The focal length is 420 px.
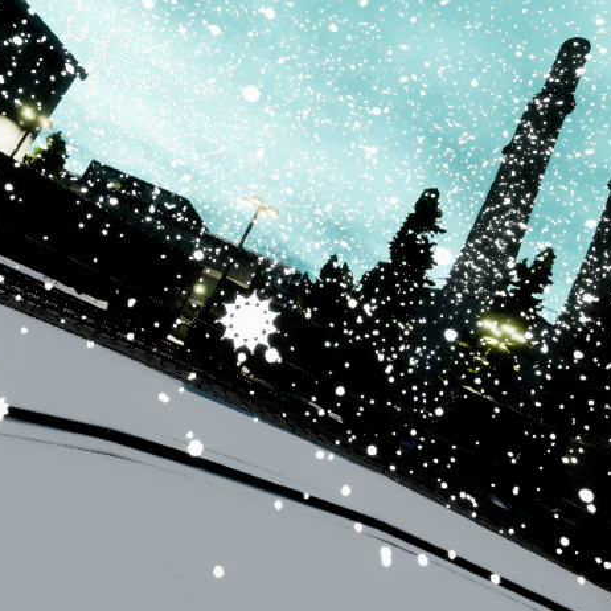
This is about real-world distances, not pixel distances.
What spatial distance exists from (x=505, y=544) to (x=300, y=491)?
10289mm

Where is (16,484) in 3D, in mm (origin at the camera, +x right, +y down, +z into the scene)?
(-3202, 1958, 4689)

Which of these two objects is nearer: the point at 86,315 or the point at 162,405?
the point at 162,405

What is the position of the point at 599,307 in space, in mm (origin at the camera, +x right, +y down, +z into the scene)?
(19778, -50, 30144)

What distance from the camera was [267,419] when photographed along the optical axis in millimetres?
16286

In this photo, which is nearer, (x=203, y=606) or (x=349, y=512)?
(x=203, y=606)

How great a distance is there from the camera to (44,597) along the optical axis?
3511 mm

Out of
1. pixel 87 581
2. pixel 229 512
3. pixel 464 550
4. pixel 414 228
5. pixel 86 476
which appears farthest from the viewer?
pixel 414 228

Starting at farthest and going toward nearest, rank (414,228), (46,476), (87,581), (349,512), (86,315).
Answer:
1. (414,228)
2. (86,315)
3. (349,512)
4. (46,476)
5. (87,581)

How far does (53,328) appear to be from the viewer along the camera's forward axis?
1271 centimetres

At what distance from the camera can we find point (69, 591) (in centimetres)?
370

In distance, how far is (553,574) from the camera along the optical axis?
47.8ft

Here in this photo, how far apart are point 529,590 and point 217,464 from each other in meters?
8.36

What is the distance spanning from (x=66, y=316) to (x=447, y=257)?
14.2 meters

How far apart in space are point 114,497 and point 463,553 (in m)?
8.87

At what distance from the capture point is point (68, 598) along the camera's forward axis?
11.9 ft

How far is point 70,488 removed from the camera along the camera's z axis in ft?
17.0

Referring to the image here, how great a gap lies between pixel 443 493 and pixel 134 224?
27287 millimetres

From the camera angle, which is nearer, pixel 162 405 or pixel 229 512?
pixel 229 512

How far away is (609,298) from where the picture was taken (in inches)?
1161

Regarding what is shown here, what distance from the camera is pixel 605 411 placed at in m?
29.7

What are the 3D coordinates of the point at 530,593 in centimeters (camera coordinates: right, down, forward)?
(527, 671, 1111)

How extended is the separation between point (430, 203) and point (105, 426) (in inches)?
1269
